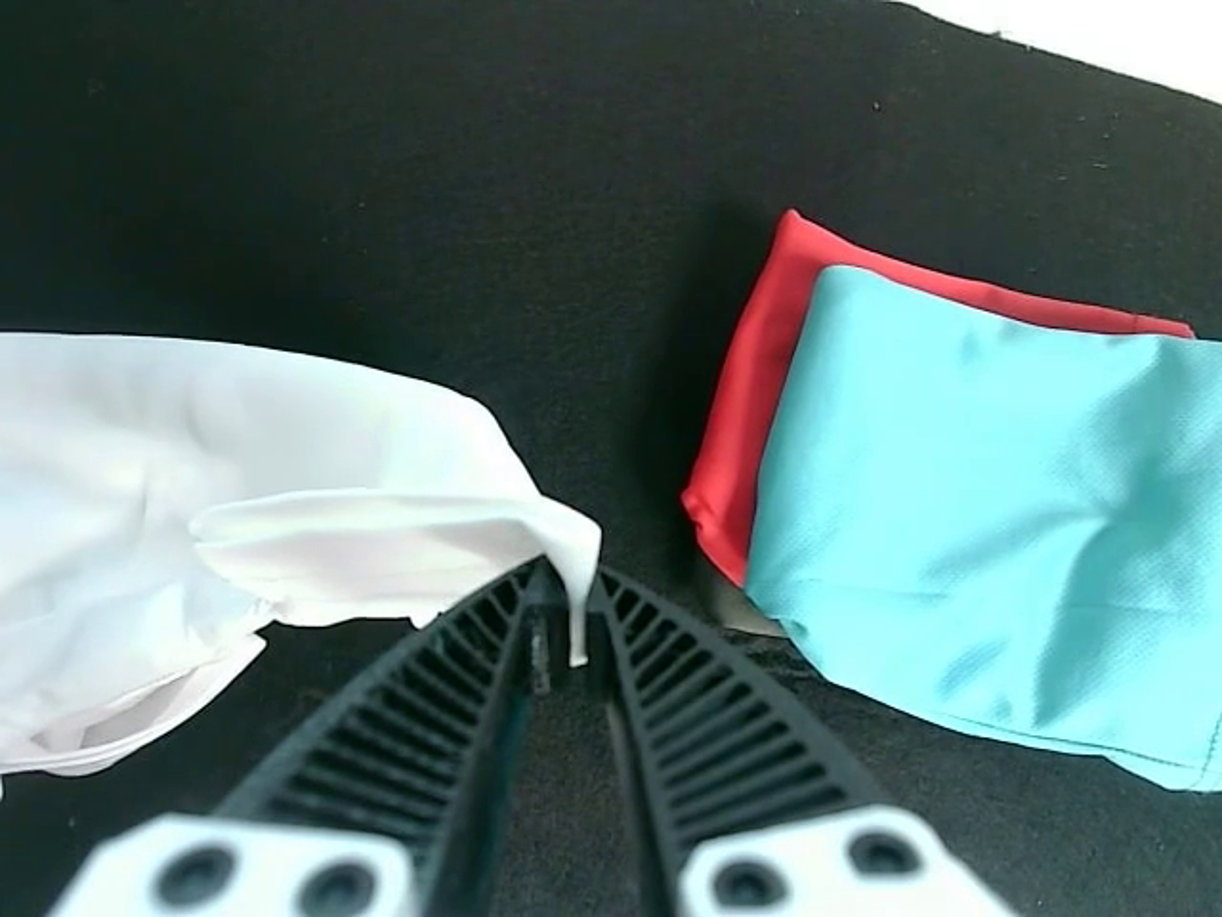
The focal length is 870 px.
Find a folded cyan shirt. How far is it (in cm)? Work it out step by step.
Pixel: (993, 518)
Edges: (967, 733), (1052, 331)
Span in the image = √((1052 − 967)² + (733 − 331)²) = 411 px
Real span ≈ 12.7 cm
Distance = focal length × real span / span in the image = 870 × 12.7 / 411 = 26.9 cm
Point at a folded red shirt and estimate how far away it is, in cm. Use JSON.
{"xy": [755, 402], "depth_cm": 29.5}
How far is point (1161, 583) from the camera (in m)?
0.246
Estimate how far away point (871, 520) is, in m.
0.260
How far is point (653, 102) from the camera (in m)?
0.375
